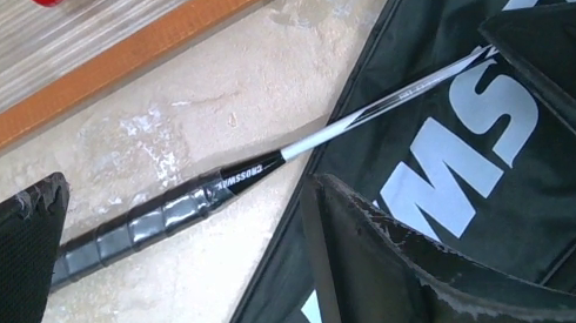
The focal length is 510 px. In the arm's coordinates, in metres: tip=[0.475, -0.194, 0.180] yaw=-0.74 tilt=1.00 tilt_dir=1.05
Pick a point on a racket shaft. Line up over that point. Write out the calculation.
Racket shaft: pixel (172, 212)
Where the gripper would land: (291, 177)
Offset right in the image ≈ -0.067 m
Offset up in the image ≈ -0.021 m
Image right, in the arm's axes = (cos(yaw), sin(yaw)) = (cos(-0.74), sin(-0.74)) = (0.738, -0.674)
Image up, in the arm's axes = (-sin(yaw), cos(yaw)) = (0.674, 0.738)
Move = offset right × image right + offset up × image up = -0.067 × (0.738, -0.674) + (-0.021) × (0.674, 0.738) = (-0.064, 0.030) m
Goal = tip + move = (0.475, -0.194) + (-0.064, 0.030) = (0.411, -0.164) m
Length of the move = √((-0.064)² + 0.030²) = 0.071 m
Lined up already (within 0.02 m)? 0.071 ≥ 0.02, so no
